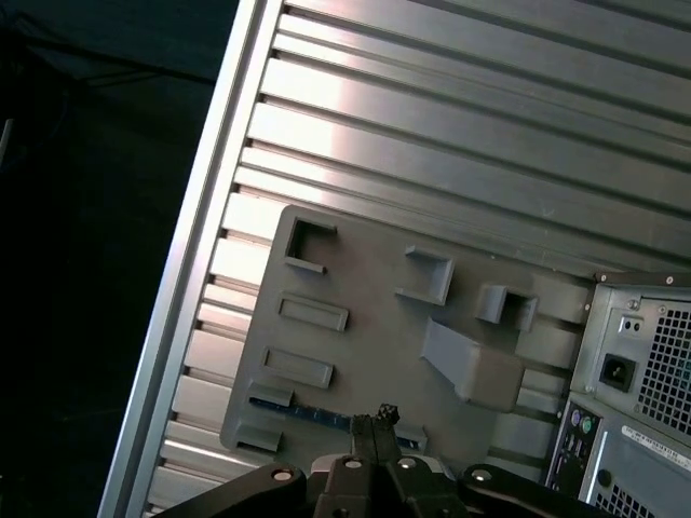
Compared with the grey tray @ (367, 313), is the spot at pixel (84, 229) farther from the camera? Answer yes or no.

yes

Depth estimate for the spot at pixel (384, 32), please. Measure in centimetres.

36.2

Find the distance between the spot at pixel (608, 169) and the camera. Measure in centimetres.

36.1

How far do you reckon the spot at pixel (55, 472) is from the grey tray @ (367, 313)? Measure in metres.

1.263

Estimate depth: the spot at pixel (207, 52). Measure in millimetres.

1195

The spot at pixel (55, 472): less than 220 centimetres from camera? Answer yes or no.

yes

